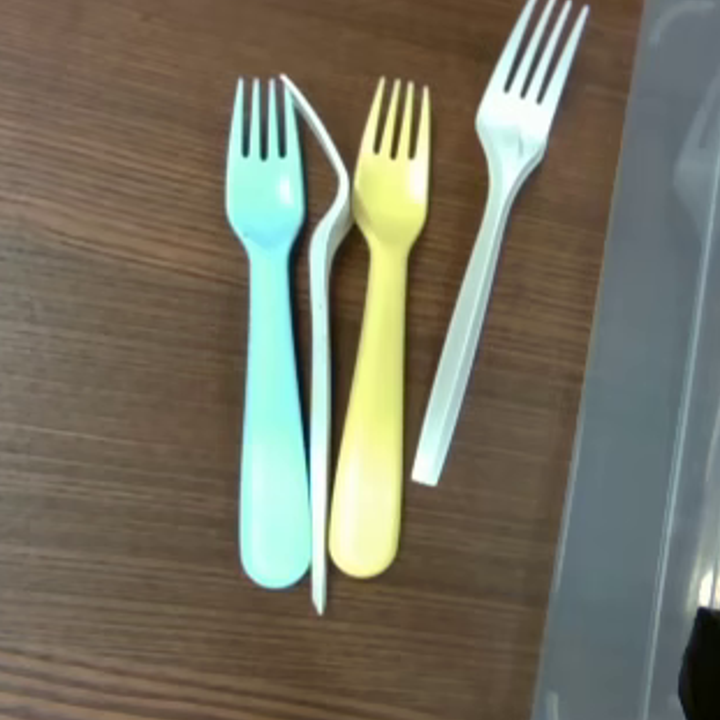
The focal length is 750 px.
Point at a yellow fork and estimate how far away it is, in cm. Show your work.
Position in the image: (390, 181)
Opposite edges: (364, 577), (397, 81)
Size in the image = sqrt((397 - 364)^2 + (577 - 81)^2) = 497 px
Real size ≈ 16.6 cm
Distance from the camera = focal length * real size / size in the image = 750 * 16.6 / 497 = 25.1 cm
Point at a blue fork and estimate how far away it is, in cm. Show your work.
Position in the image: (267, 181)
Opposite edges: (264, 116), (274, 586)
Size in the image = sqrt((274 - 264)^2 + (586 - 116)^2) = 470 px
Real size ≈ 15.2 cm
Distance from the camera = focal length * real size / size in the image = 750 * 15.2 / 470 = 24.3 cm
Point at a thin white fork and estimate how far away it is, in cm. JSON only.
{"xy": [519, 103], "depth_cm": 26.0}
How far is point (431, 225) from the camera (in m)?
0.255
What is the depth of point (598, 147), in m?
0.269
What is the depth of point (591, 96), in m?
0.271
